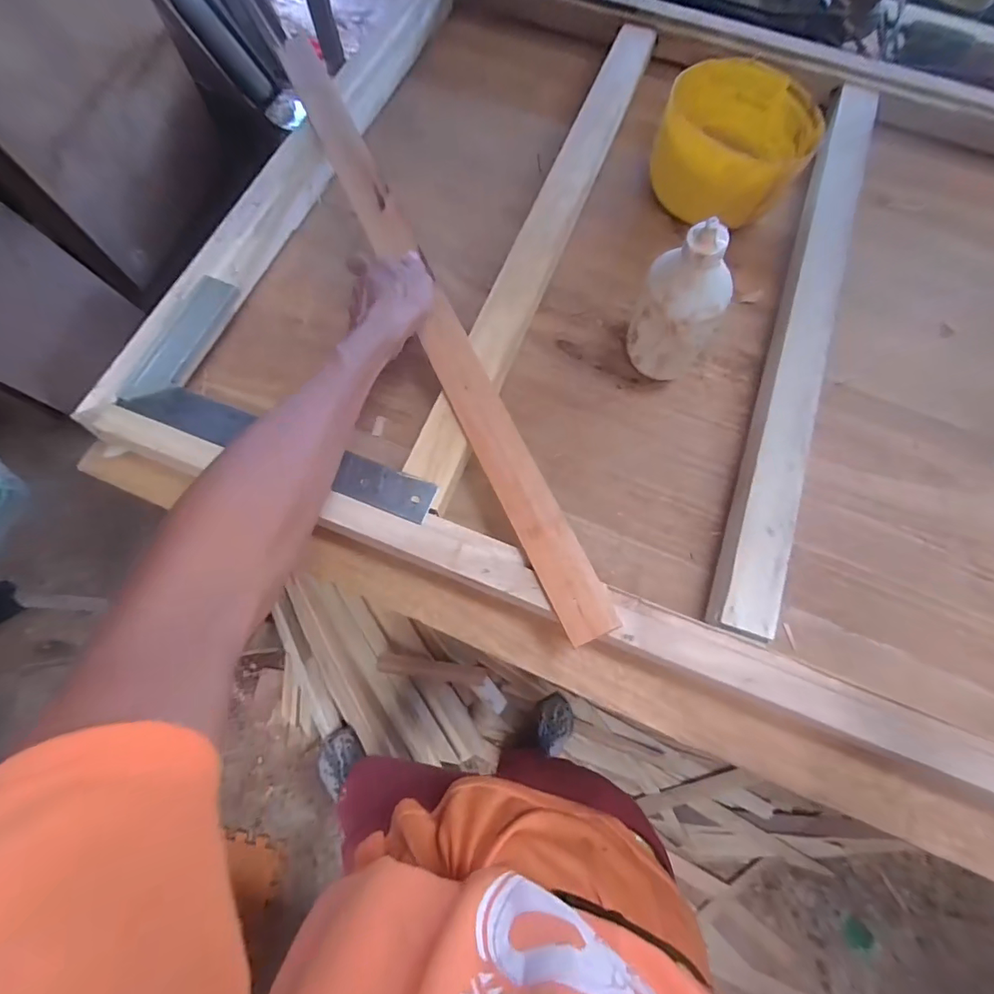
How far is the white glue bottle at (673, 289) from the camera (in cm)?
43.7
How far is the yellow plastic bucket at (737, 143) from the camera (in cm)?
54.6
